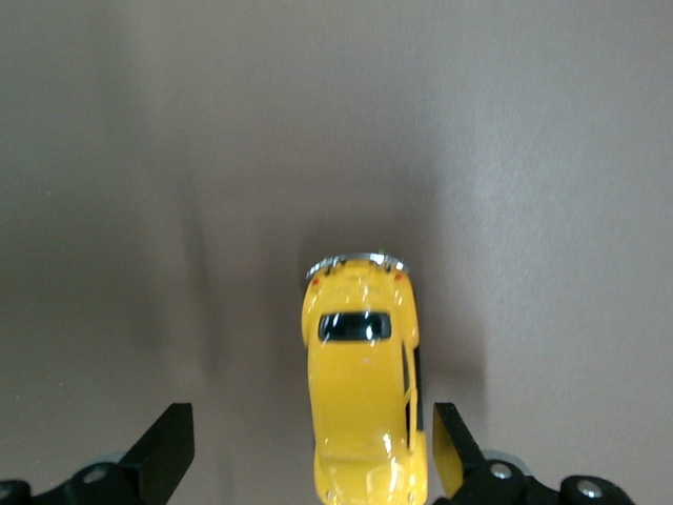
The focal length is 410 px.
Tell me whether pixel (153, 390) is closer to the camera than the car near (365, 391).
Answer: no
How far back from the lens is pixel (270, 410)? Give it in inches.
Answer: 7.1
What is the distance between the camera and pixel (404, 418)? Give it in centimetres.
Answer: 13.6
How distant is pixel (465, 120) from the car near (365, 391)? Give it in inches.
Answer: 4.1
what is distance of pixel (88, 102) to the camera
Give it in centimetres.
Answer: 17.3
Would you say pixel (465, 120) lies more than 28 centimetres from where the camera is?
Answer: no
